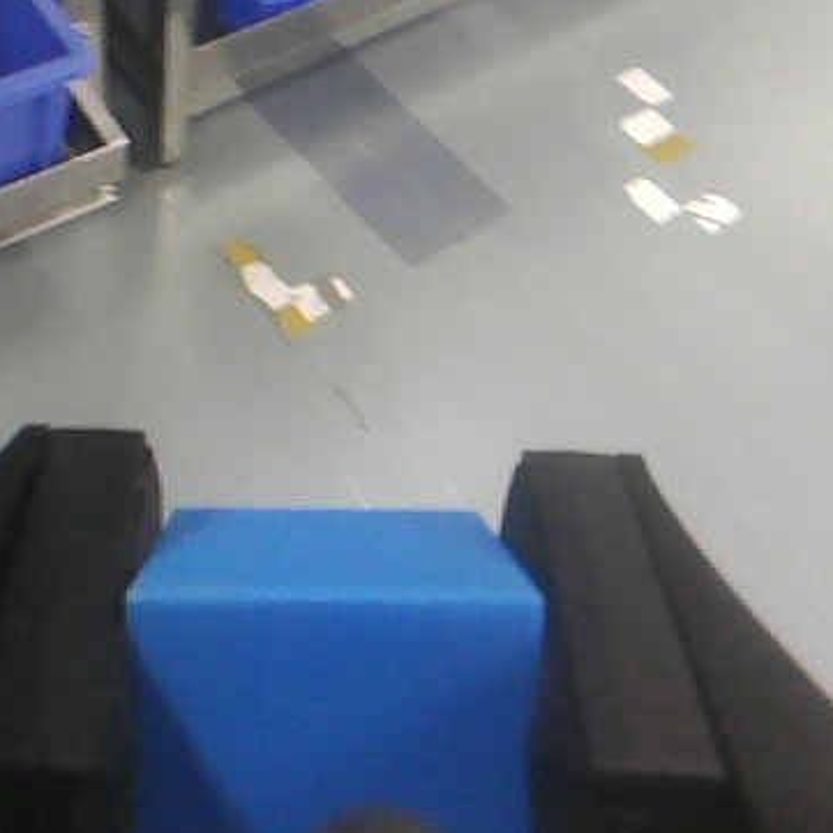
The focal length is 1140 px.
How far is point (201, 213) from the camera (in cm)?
140.4
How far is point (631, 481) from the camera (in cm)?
11.4
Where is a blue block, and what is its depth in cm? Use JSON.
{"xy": [340, 661], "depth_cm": 10.1}
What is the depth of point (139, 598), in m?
0.10
